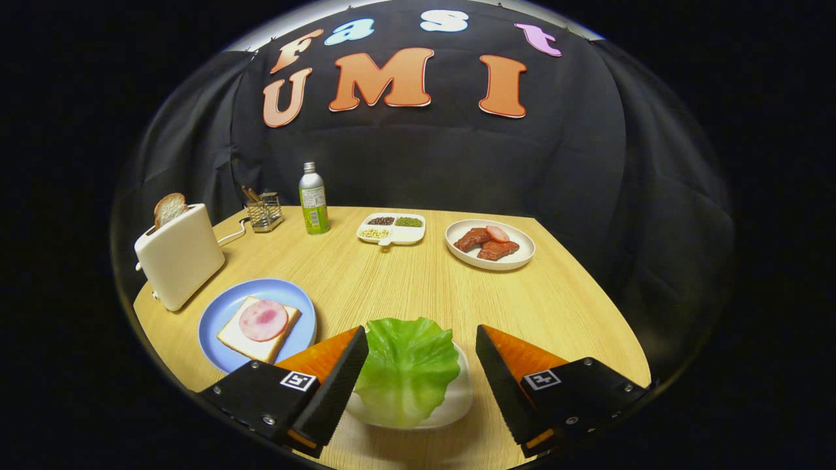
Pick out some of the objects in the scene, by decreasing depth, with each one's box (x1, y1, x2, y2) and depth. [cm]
- white divided plate: [445, 219, 536, 270], 51.3 cm
- white divided plate: [357, 212, 426, 245], 48.1 cm
- pink ham slice: [485, 225, 509, 243], 45.8 cm
- brown cooked meat: [453, 227, 492, 252], 45.4 cm
- green bottle: [299, 162, 330, 234], 43.7 cm
- brown cooked meat: [477, 240, 519, 261], 42.7 cm
- pink ham slice: [239, 300, 288, 341], 20.5 cm
- green lettuce leaf: [355, 317, 460, 429], 17.9 cm

